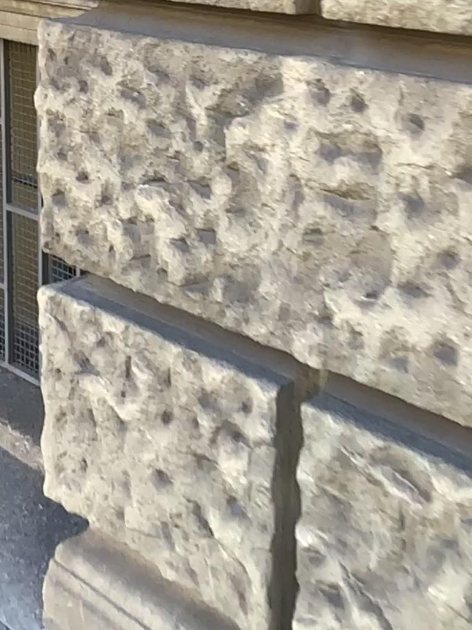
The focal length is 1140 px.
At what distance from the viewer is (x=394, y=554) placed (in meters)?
1.66

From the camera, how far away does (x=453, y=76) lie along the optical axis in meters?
1.43

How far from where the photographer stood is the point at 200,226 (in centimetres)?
181

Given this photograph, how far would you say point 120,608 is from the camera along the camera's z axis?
226 cm

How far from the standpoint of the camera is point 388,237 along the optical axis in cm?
152

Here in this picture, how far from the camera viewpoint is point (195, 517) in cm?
202

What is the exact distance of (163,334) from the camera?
6.49 ft

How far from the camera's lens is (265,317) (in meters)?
1.74

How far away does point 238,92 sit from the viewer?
1.67m
